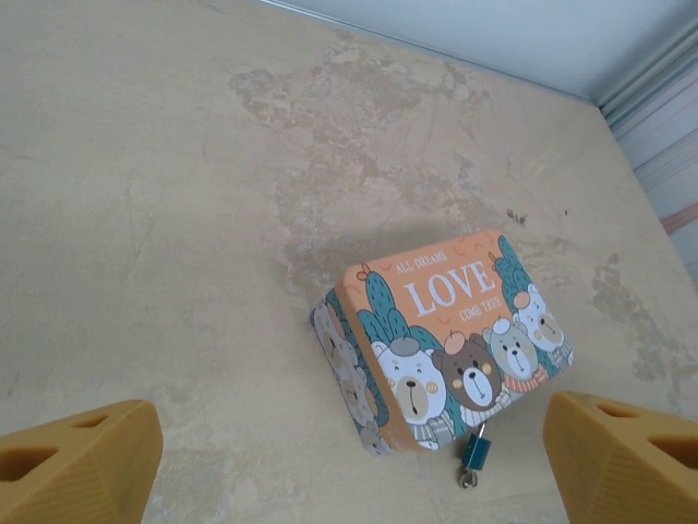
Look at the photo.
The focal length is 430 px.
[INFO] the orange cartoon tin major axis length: 18.5 centimeters
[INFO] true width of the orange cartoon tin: 12.7 centimeters
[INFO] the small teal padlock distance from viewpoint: 32.7 centimeters
